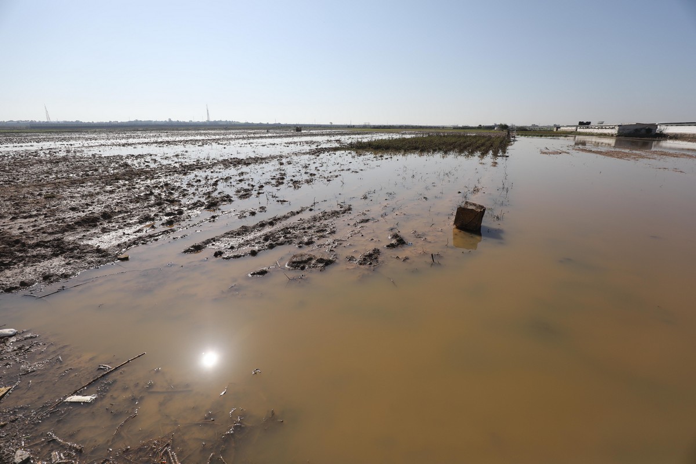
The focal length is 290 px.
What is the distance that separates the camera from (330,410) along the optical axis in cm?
331

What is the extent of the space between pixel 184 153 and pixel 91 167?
8538 millimetres

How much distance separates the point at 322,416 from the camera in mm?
3238

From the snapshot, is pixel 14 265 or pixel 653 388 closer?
pixel 653 388

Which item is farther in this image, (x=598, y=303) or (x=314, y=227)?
(x=314, y=227)

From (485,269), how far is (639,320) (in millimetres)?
2437

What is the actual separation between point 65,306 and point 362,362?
16.9 ft

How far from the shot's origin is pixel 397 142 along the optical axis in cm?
3859

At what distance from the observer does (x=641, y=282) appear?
576cm

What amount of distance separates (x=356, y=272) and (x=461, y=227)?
4.00 metres

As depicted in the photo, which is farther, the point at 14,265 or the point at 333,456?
the point at 14,265

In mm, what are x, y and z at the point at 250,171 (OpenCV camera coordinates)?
(-5961, -3719, 18047)

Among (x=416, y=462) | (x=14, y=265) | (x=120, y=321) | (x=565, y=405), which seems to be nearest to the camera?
(x=416, y=462)

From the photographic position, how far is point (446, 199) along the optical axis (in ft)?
39.7

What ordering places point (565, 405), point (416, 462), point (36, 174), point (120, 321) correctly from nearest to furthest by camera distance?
1. point (416, 462)
2. point (565, 405)
3. point (120, 321)
4. point (36, 174)

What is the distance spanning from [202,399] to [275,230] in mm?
5356

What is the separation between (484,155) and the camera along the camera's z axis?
2728cm

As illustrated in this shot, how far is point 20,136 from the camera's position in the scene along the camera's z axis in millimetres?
51500

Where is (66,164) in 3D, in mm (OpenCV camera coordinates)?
(-19117, -4587, 19969)

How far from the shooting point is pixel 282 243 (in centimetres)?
755

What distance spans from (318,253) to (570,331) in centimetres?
488

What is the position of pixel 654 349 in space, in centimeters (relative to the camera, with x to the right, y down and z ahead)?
(432, 165, 414)

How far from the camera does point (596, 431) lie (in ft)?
10.1
